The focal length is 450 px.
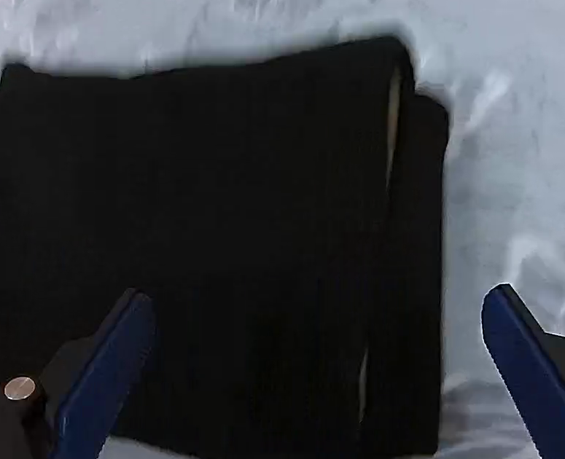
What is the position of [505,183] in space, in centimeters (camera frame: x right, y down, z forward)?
(10.6, -2.0, 19.7)

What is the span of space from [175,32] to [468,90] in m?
0.23

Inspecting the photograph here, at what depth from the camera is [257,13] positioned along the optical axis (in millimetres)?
305

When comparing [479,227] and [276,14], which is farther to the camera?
[276,14]

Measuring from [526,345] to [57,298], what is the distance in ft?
0.71

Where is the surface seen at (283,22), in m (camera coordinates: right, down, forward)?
(-0.001, -0.143, 0.291)

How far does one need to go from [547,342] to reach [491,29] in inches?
8.75

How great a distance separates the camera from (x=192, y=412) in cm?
17.2

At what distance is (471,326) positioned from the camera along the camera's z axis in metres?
0.18

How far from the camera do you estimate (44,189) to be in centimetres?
24.8

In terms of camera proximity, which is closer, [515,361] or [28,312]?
[515,361]

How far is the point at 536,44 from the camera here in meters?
0.22

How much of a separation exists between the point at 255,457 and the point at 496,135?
0.614 ft

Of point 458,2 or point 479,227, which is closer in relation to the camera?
point 479,227

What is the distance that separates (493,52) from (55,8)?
471 millimetres

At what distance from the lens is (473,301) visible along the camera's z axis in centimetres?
18.1

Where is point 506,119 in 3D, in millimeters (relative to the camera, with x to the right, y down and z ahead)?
(116, -55, 209)

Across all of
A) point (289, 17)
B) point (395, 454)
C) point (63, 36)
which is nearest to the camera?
point (395, 454)

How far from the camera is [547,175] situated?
191 mm

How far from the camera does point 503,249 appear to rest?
0.18 meters

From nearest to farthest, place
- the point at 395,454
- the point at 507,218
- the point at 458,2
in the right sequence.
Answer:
the point at 395,454 < the point at 507,218 < the point at 458,2

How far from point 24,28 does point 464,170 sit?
0.51 m

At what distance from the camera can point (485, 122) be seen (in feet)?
0.70
